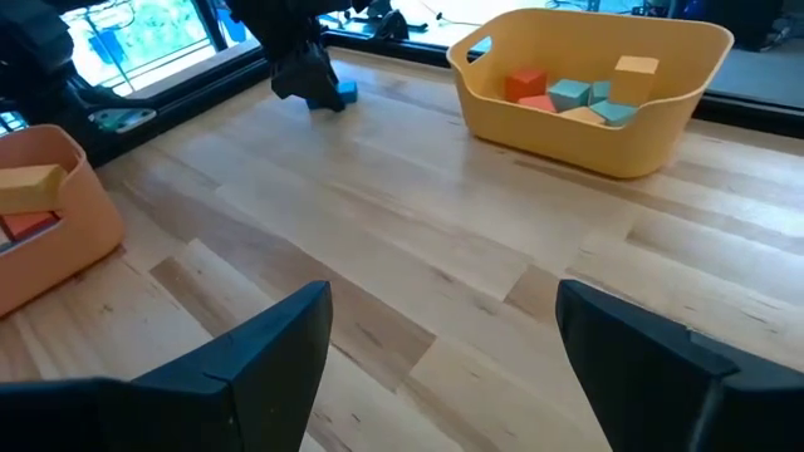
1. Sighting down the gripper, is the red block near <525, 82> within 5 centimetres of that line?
No.
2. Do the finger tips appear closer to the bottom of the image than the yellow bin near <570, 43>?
Yes.
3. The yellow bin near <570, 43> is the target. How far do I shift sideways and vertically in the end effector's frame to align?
15 centimetres to the right, then 8 centimetres up.
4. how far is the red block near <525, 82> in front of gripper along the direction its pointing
34 centimetres.
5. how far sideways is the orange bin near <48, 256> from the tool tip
29 centimetres to the left.
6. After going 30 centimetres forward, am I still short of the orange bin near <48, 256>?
No.
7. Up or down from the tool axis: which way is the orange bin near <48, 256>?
Down.
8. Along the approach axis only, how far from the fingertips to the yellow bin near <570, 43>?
35 centimetres.
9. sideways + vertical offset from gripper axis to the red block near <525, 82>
10 centimetres to the right, then 5 centimetres up.
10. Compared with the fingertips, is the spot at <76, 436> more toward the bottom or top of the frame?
Bottom.
